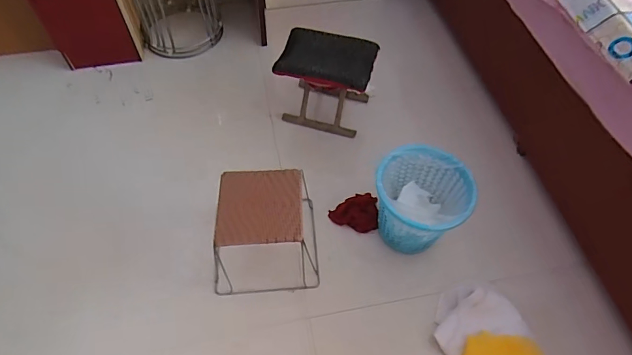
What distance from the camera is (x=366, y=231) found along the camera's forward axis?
131.5cm

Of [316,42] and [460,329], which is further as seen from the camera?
[316,42]

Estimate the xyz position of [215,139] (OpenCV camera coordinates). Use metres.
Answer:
(-0.375, -0.140, 1.525)

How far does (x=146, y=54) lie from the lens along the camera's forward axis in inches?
70.95

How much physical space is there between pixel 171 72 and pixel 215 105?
0.943ft

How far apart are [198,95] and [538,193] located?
1333 mm

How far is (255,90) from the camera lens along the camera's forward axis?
1.715 metres

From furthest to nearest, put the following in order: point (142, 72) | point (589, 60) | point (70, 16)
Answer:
1. point (142, 72)
2. point (70, 16)
3. point (589, 60)

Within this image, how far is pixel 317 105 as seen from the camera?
65.75 inches

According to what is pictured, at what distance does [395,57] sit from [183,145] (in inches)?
45.49

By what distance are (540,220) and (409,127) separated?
0.840m

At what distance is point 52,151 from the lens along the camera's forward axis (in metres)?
1.485

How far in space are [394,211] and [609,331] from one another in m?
0.685

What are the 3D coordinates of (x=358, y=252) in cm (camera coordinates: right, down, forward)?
(13.5, 23.9, 129.9)

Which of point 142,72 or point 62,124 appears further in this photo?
point 142,72

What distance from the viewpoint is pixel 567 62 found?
1.162 m

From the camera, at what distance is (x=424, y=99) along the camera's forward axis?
1.937 metres

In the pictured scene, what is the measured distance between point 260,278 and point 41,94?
123.6 cm

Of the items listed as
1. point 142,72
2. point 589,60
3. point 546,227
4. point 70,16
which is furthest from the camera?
point 142,72

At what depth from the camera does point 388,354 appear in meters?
1.091

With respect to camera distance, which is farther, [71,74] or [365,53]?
[71,74]

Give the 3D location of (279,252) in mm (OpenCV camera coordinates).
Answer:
(-106, 219, 1199)

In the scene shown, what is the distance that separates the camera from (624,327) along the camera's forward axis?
1107mm
